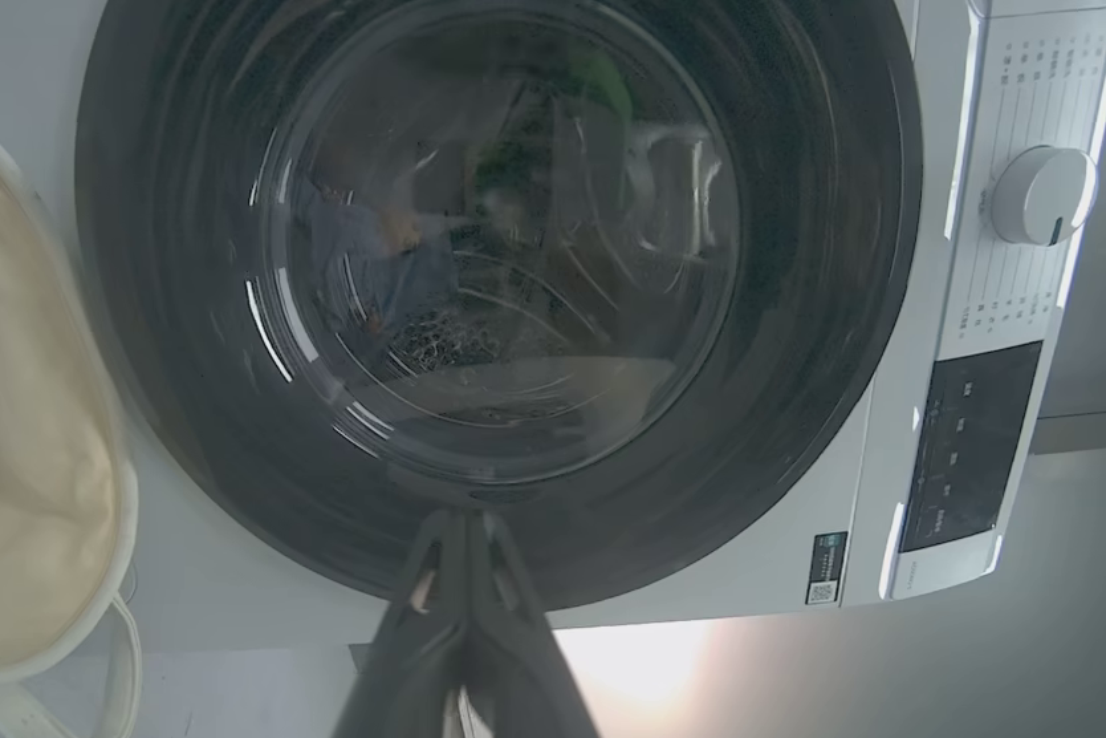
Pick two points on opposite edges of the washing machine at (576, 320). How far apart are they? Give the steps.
Actual size ~ 62.7 cm
Edges: (101, 320), (1060, 320)
Size in pixels = 1060 - 101 = 959 px
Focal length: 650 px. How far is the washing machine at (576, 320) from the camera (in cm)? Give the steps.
Depth = focal length * actual size / size in pixels = 650 * 62.7 / 959 = 42.5 cm
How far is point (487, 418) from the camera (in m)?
0.492
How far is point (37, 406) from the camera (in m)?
0.453
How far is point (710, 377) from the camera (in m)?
0.436
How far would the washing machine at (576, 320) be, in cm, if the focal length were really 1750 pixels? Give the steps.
Depth = focal length * actual size / size in pixels = 1750 * 62.7 / 959 = 114.4 cm
